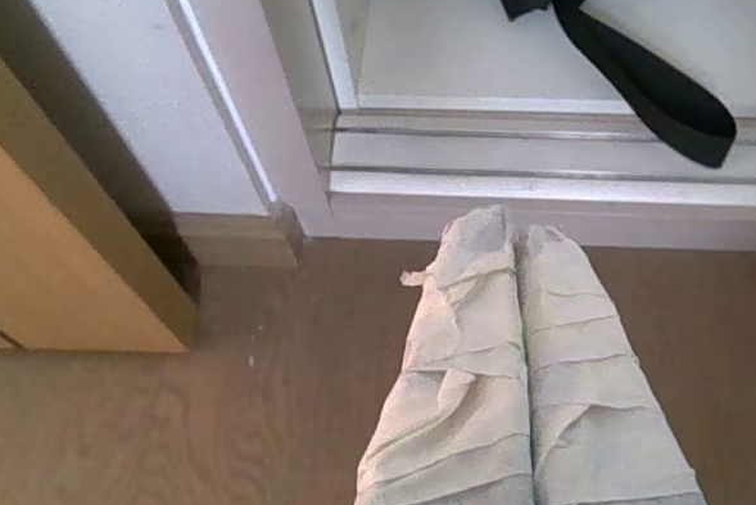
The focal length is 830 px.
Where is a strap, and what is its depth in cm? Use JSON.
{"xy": [679, 111], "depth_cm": 73.0}
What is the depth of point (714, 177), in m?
0.734
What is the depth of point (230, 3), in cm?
52.8
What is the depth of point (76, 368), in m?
0.748
